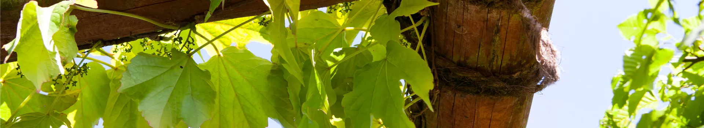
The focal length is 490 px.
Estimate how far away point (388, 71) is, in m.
0.54
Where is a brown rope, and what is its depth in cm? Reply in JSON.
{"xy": [487, 80], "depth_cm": 63.3}
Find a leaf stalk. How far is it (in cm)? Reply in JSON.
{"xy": [126, 15], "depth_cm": 57.4}
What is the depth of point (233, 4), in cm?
60.4
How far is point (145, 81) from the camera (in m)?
0.56
